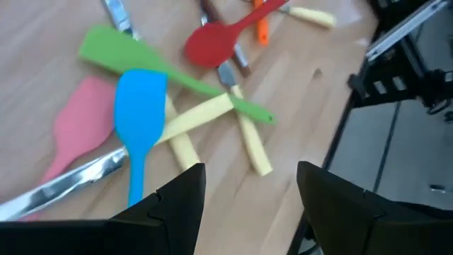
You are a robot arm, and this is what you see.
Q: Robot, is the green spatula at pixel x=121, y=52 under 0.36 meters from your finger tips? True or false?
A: True.
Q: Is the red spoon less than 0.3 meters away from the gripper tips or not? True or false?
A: True.
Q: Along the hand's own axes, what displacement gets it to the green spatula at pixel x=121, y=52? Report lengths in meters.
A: 0.101 meters left / 0.051 meters up / 0.107 meters forward.
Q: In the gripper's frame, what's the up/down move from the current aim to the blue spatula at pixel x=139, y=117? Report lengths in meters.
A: 0.003 meters up.
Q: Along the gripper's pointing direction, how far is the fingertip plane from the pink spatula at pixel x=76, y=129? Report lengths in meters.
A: 0.071 meters.
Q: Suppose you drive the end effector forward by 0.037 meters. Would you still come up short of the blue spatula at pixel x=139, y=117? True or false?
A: True.
